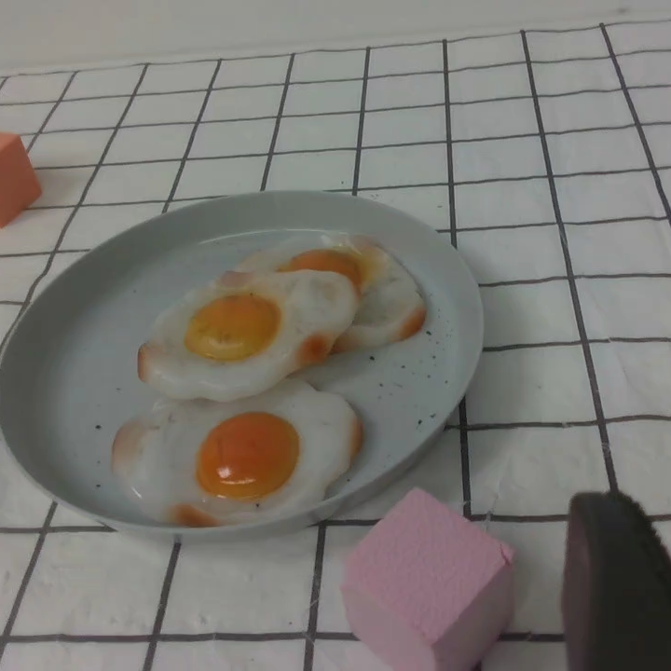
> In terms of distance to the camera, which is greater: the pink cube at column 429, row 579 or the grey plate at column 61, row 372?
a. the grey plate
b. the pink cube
a. the grey plate
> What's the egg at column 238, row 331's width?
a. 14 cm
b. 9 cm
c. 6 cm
b. 9 cm
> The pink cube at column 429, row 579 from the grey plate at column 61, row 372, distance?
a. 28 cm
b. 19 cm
b. 19 cm
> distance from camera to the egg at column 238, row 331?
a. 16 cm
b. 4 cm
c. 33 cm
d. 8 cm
c. 33 cm
